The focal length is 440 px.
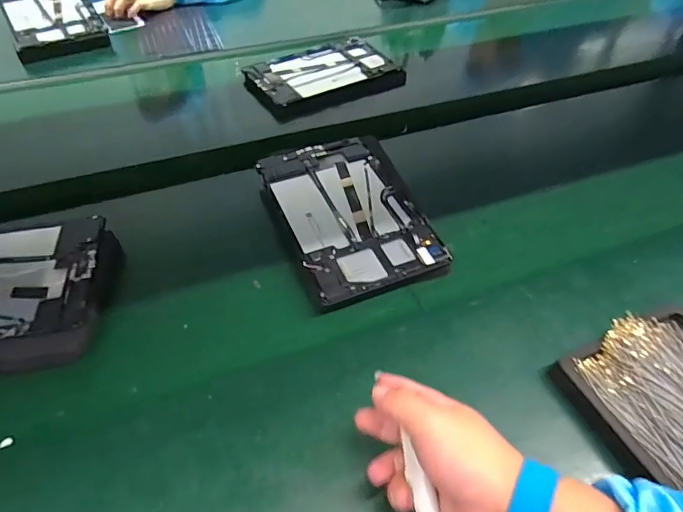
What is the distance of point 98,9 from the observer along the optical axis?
0.877 m

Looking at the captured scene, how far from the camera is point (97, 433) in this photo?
0.370 m

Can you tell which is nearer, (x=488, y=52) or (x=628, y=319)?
(x=628, y=319)

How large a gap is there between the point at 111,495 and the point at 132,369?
0.107m

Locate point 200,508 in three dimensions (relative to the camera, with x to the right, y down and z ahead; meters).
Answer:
(-0.105, 0.188, 0.331)

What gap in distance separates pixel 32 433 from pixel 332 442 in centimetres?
25.1

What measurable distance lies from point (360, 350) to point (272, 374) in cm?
8.4

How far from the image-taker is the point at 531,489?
238 millimetres

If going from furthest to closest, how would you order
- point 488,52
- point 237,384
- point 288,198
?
point 488,52 → point 288,198 → point 237,384

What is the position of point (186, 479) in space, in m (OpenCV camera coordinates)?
(-0.121, 0.173, 0.346)

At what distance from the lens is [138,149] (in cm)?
120.7

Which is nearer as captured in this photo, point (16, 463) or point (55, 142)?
point (16, 463)

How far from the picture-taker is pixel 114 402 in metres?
0.387

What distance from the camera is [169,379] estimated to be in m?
0.403

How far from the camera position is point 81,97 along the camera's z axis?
111.3cm

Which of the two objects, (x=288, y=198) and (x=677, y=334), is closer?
(x=677, y=334)

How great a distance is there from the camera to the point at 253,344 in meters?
0.428

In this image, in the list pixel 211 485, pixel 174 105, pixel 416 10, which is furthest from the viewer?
pixel 174 105

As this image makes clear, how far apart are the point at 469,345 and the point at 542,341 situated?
0.077 metres

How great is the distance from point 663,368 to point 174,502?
0.412 meters

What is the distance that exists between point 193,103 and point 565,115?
1767 millimetres

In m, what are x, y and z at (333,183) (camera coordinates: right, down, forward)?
(-0.010, -0.090, 0.549)

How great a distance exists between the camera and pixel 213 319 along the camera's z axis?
0.448 m
